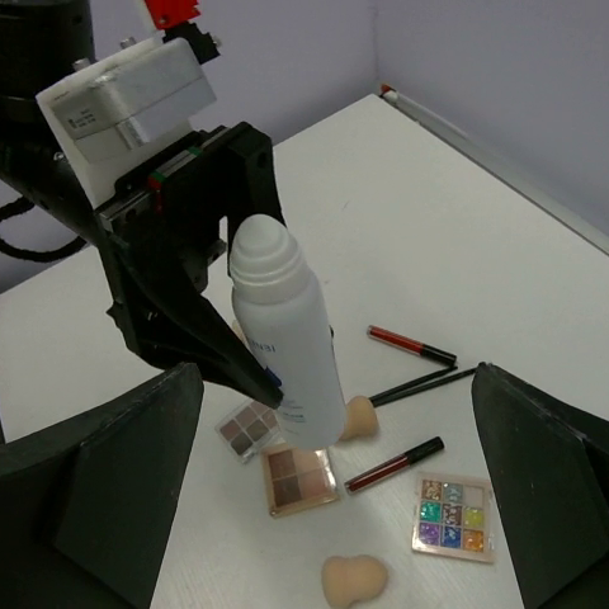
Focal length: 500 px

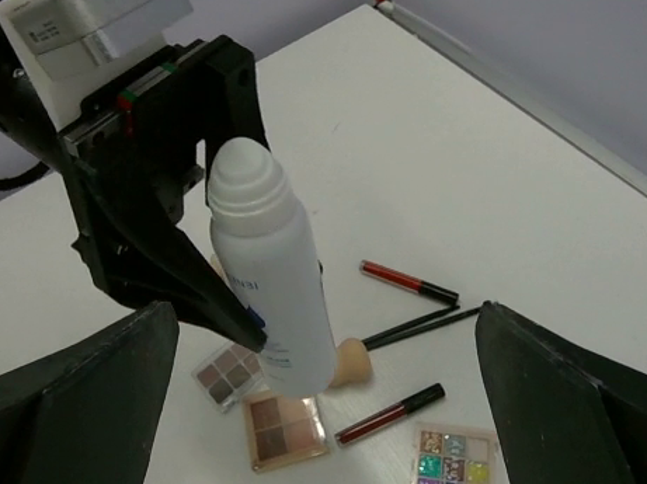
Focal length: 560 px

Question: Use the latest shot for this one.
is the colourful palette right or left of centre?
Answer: right

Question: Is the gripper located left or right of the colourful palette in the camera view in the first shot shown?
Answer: left

